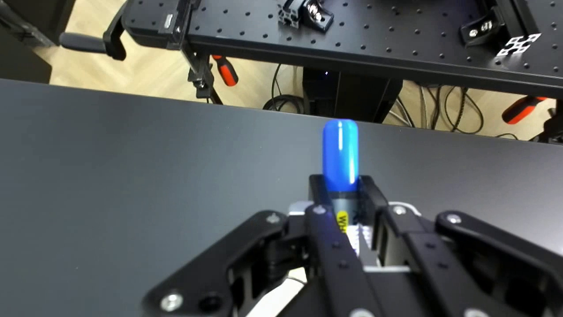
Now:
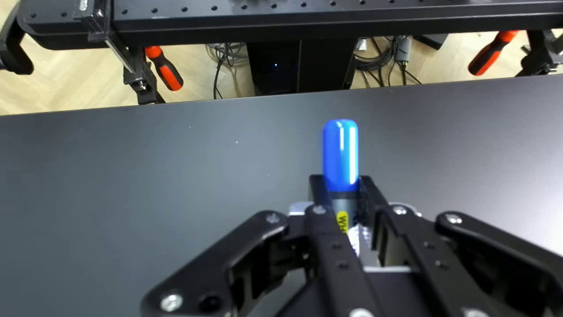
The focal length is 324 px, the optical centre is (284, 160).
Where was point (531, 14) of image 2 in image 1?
[549, 86]
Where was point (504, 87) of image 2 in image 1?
[506, 147]
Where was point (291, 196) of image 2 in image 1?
[293, 200]
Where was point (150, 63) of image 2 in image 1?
[212, 64]
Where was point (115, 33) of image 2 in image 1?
[187, 42]
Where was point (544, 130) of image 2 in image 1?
[532, 194]
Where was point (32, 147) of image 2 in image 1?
[113, 119]
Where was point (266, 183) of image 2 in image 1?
[276, 185]
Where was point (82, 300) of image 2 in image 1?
[126, 238]
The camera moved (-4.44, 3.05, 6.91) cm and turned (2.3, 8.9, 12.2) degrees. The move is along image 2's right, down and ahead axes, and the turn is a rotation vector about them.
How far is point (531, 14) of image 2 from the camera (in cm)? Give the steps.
Match in image 1: (549, 86)
Lens distortion: small
Corrected for the turn = (549, 86) rotated by (-2.3, -8.9, -12.2) degrees = (455, 63)
Shift in x = 455 - 531 = -76 px
Pixels from centre = 455 - 284 = 171 px
Depth = (focal length * move right - pixels from centre * move ahead) / shift = (324 * (-4.44) - 171 * 6.91) / (-76) = (-1438.56 - 1181.61) / (-76) = -2620.17 / (-76) = 34.5 cm
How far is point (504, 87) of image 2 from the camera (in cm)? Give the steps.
Match in image 1: (506, 147)
Lens distortion: small
Corrected for the turn = (506, 147) rotated by (-2.3, -8.9, -12.2) degrees = (433, 123)
Shift in x = 433 - 504 = -71 px
Pixels from centre = 433 - 284 = 149 px
Depth = (focal length * move right - pixels from centre * move ahead) / shift = (324 * (-4.44) - 149 * 6.91) / (-71) = (-1438.56 - 1029.59) / (-71) = -2468.15 / (-71) = 34.8 cm
